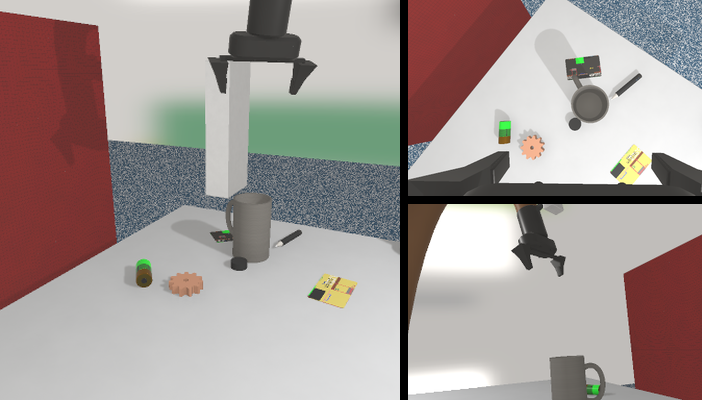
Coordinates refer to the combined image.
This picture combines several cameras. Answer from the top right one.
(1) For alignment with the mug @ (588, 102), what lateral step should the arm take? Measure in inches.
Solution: Right: 0.8 in
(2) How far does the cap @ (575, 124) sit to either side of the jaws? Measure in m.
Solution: Left: 0.013 m
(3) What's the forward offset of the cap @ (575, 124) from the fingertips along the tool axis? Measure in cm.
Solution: 27.4 cm
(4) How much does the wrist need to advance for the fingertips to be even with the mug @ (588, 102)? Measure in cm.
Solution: 29.4 cm
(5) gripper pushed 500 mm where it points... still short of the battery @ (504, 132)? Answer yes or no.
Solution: No
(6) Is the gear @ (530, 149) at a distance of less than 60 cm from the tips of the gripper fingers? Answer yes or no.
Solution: Yes
